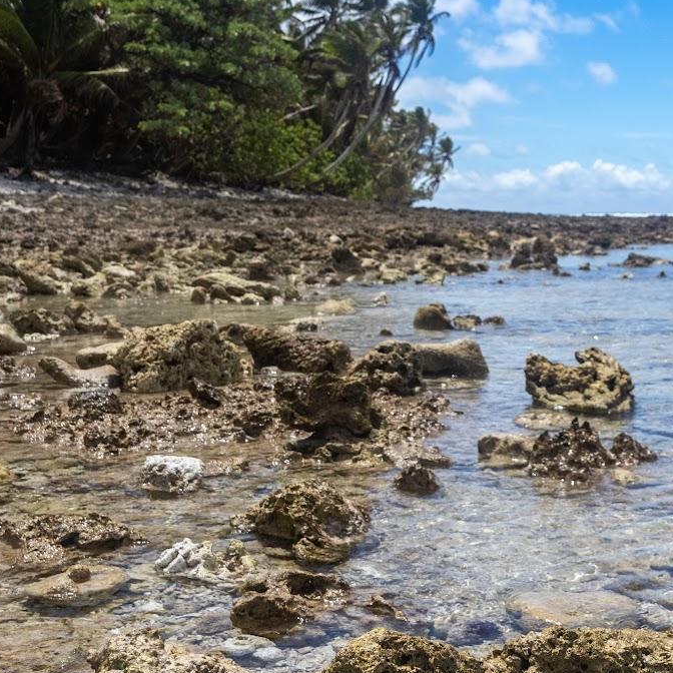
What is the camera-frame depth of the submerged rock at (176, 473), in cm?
595.7
